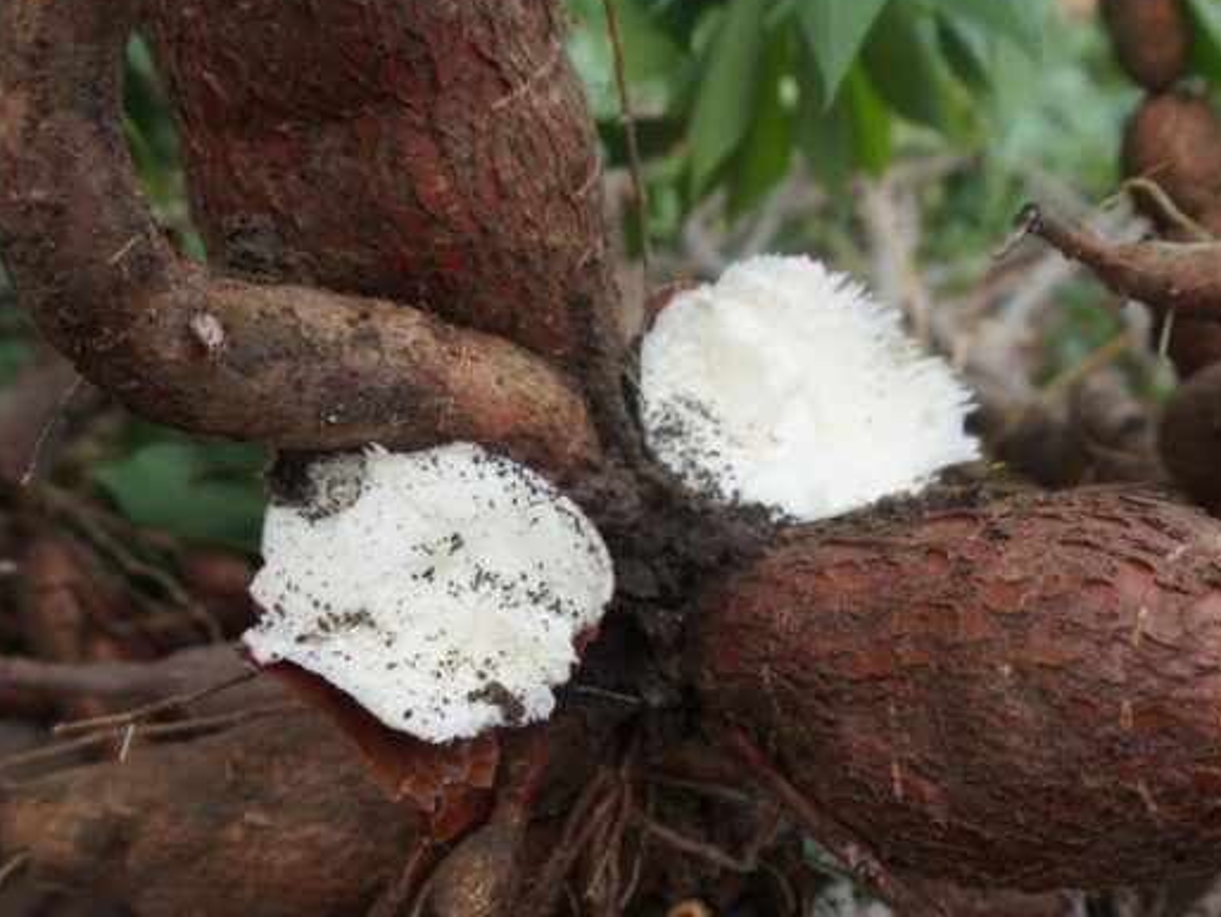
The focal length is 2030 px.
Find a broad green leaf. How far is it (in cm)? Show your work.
Position in the image: (763, 134)
Endpoints: (749, 207), (785, 32)
Size in the image = √((785 - 749)² + (207 - 32)²) = 179 px
Actual size ≈ 6.0 cm
Depth = focal length × actual size / size in the image = 2030 × 6.0 / 179 = 68.0 cm
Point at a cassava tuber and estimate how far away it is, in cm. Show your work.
Position in the image: (1179, 150)
Endpoints: (1153, 96), (1203, 212)
Size in the image = √((1203 - 1153)² + (212 - 96)²) = 126 px
Actual size ≈ 3.7 cm
Depth = focal length × actual size / size in the image = 2030 × 3.7 / 126 = 59.6 cm
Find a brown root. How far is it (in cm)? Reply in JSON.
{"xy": [1044, 690], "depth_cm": 43.1}
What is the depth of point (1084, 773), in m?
0.43
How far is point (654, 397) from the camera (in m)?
0.52
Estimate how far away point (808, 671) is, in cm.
46.5
